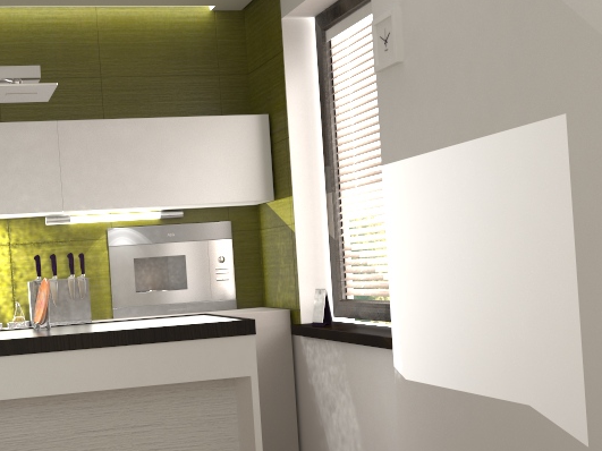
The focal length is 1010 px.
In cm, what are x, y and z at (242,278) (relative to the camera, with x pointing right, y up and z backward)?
(-31, -28, -534)

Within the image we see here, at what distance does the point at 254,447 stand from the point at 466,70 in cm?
143

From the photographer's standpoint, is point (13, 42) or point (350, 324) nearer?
point (350, 324)

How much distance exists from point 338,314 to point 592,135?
2419 millimetres

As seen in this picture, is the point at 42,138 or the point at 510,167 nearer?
the point at 510,167

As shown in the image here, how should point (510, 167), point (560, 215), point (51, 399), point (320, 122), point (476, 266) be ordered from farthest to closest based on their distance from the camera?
point (320, 122), point (51, 399), point (476, 266), point (510, 167), point (560, 215)

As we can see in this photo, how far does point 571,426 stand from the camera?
266cm

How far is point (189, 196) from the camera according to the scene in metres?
4.92

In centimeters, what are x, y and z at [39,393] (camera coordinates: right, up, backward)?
(-85, -55, -319)

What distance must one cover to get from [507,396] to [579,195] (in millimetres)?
668

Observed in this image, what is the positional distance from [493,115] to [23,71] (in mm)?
1635

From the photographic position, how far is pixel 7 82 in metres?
3.46

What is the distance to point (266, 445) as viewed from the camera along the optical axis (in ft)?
15.9

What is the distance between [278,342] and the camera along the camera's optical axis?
16.1 feet

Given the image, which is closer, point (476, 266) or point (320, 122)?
point (476, 266)

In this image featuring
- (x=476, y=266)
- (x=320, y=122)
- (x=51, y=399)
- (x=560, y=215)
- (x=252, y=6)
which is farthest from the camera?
(x=252, y=6)

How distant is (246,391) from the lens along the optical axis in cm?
350

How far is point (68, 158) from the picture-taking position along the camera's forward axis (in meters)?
4.73

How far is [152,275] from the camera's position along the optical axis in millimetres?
5164

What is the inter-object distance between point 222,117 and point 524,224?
2451 mm

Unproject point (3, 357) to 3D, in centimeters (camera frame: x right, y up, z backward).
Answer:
(-96, -43, -316)

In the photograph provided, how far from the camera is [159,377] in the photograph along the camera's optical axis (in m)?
3.33

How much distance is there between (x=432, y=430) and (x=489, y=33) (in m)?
1.30
